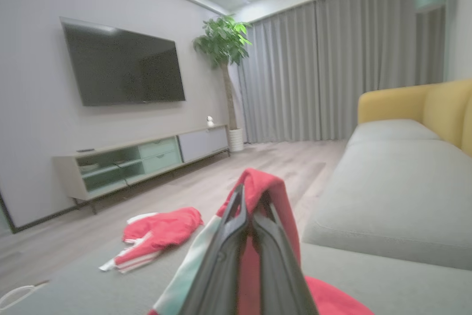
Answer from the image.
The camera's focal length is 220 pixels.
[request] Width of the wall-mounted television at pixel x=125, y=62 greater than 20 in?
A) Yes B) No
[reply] A
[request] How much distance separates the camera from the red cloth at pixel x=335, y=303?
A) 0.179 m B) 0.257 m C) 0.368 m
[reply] B
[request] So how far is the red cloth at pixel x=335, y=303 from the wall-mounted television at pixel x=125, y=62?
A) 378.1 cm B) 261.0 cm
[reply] B
